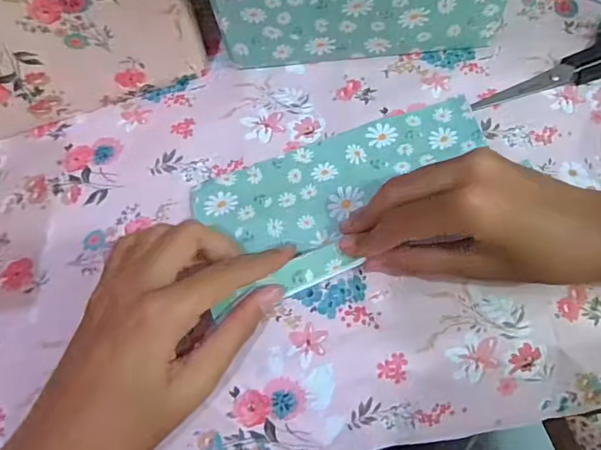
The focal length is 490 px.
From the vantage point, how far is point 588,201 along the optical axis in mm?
226

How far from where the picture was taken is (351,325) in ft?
0.90

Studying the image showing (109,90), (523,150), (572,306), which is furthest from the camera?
(109,90)

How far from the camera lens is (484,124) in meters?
0.31

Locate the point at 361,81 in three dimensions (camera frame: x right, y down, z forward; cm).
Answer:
(4.3, -10.1, 33.4)

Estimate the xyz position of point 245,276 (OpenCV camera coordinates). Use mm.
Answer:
(-27, 25, 259)

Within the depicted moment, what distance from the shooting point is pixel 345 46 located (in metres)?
0.33

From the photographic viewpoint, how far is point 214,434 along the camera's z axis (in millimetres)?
276

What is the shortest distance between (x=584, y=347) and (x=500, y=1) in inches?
8.58

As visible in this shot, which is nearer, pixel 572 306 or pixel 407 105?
pixel 572 306

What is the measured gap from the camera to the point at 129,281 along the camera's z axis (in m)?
0.24

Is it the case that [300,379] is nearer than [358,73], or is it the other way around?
[300,379]

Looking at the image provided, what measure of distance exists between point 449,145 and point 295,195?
0.10m

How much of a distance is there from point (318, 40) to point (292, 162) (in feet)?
0.28

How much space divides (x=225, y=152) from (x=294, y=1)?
0.10m

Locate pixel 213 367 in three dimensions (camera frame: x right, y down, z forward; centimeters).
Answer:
(-4.0, 6.6, 24.7)

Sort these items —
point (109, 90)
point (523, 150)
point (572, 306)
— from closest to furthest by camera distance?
point (572, 306) → point (523, 150) → point (109, 90)

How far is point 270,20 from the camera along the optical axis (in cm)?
30.4

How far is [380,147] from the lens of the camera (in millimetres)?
310

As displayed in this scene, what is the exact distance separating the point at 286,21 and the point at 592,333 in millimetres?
256

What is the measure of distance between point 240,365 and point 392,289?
3.57 inches

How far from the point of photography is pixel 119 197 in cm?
31.3

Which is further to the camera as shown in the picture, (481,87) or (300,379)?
(481,87)
